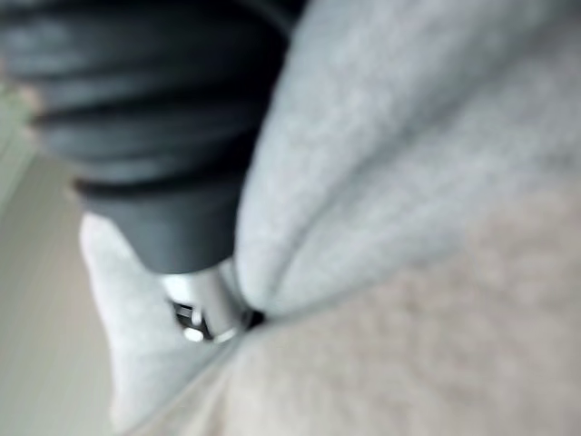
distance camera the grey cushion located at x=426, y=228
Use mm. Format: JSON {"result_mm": 69}
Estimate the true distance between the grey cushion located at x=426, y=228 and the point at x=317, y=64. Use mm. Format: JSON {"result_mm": 51}
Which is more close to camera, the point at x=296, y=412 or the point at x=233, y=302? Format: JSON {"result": "point at x=296, y=412"}
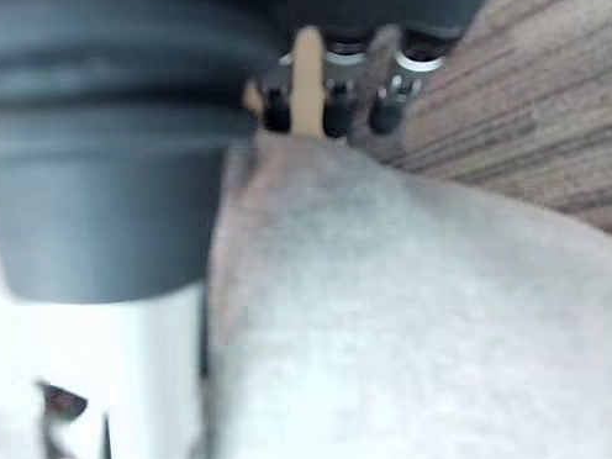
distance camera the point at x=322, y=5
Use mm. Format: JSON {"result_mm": 72}
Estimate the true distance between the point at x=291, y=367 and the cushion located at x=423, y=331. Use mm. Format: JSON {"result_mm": 36}
